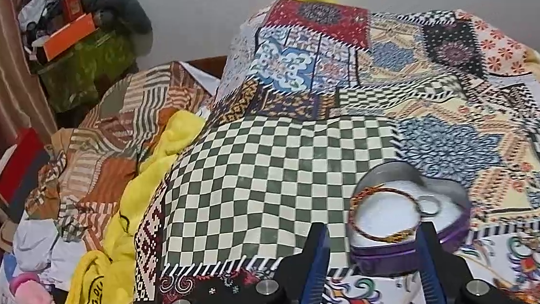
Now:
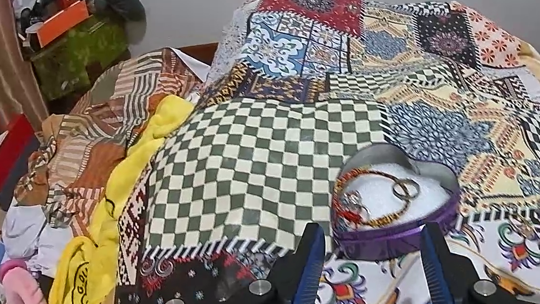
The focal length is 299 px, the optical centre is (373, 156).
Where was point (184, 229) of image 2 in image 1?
[202, 247]
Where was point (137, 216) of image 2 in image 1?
[154, 234]
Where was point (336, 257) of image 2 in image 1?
[352, 273]
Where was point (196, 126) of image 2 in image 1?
[210, 145]
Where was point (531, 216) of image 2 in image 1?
[539, 229]
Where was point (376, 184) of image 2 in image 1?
[390, 202]
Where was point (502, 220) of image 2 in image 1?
[511, 233]
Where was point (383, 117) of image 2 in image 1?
[394, 133]
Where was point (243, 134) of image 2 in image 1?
[257, 152]
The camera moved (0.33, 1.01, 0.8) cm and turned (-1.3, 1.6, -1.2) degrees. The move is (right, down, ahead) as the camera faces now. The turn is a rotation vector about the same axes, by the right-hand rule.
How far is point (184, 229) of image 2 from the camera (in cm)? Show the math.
In image 1: (202, 247)
Lens distortion: too large to triangulate
Depth by eye ~ 21.5 cm
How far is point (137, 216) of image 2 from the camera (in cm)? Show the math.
In image 1: (154, 234)
Lens distortion: too large to triangulate
Depth by eye ~ 23.9 cm
